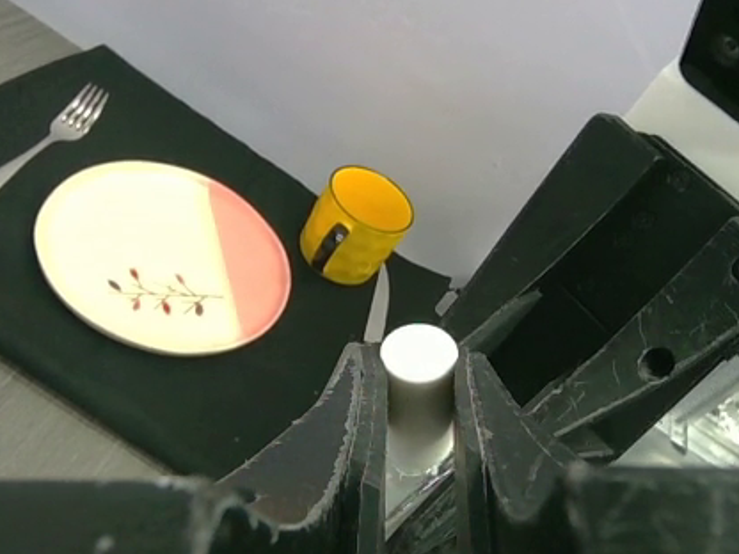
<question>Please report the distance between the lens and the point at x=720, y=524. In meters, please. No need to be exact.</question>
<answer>Around 0.03 meters.</answer>
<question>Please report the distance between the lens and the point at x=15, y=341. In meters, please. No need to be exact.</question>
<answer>Around 0.50 meters.</answer>
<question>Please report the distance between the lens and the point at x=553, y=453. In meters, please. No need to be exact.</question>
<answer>Around 0.09 meters.</answer>
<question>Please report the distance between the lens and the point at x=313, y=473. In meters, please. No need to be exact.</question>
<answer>Around 0.08 meters.</answer>
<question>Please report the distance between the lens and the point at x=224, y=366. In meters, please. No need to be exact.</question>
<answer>Around 0.56 meters.</answer>
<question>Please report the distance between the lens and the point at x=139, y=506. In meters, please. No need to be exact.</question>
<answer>Around 0.03 meters.</answer>
